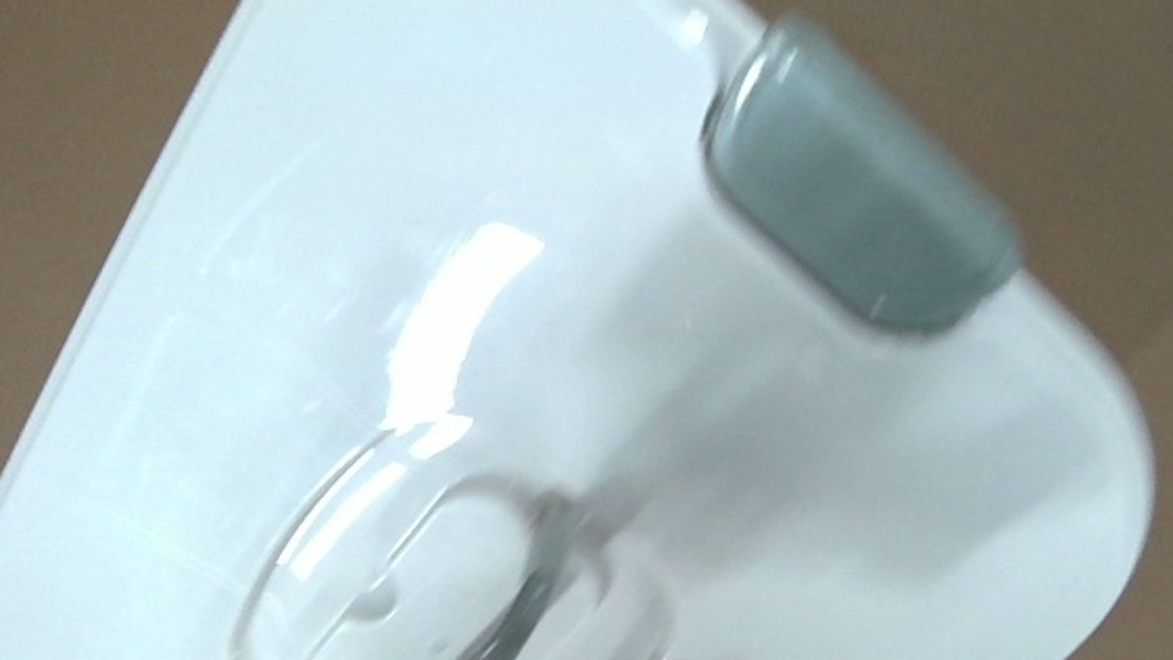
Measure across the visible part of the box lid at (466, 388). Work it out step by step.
Physical size ≈ 25.4 cm
Edge pixels: (44, 388), (1126, 388)
Apparent size = 1126 − 44 = 1082 px
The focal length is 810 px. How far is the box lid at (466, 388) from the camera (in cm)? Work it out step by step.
Depth = focal length × physical size ÷ apparent size = 810 × 25.4 ÷ 1082 = 19.0 cm
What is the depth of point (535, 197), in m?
0.166
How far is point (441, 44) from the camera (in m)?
0.156
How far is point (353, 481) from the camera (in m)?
0.199
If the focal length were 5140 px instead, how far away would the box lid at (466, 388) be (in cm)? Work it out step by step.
Depth = focal length × physical size ÷ apparent size = 5140 × 25.4 ÷ 1082 = 120.7 cm
